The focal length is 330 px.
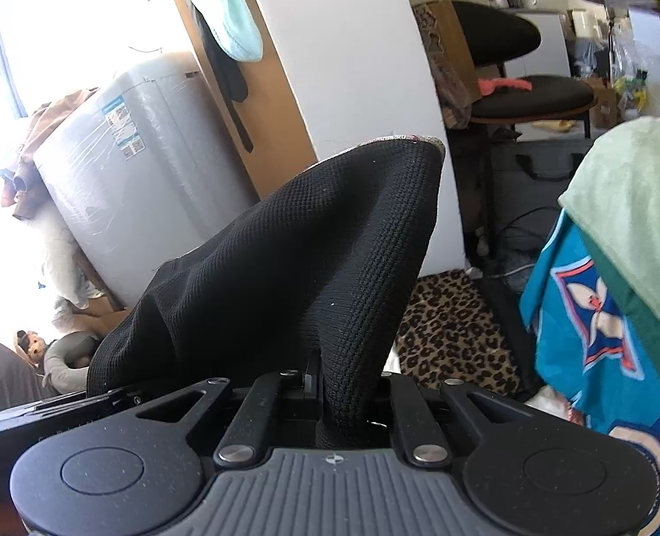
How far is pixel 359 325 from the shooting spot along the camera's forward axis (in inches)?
3.84

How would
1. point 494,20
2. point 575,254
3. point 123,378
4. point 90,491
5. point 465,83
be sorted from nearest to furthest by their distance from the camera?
1. point 90,491
2. point 123,378
3. point 575,254
4. point 465,83
5. point 494,20

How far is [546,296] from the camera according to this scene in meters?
0.479

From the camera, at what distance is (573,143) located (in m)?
0.633

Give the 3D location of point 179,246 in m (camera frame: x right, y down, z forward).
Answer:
(-0.379, -0.055, 0.772)

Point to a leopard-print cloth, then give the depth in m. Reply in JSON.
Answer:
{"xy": [451, 329], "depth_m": 0.592}

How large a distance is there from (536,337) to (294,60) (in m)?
0.649

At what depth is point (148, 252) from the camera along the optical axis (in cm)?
77.6

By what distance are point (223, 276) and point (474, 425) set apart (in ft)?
0.348

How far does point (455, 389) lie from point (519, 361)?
1.759 ft

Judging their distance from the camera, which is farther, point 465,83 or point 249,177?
point 249,177

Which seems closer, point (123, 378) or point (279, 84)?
point (123, 378)

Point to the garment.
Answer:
(295, 263)

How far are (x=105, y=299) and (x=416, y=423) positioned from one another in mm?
1037

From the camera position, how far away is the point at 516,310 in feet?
1.912

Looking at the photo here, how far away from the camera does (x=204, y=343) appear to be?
0.139 meters

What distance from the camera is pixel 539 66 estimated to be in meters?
1.993

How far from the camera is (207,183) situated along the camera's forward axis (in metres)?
0.779

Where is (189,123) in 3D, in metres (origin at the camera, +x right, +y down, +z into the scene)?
(-0.364, -0.377, 0.744)
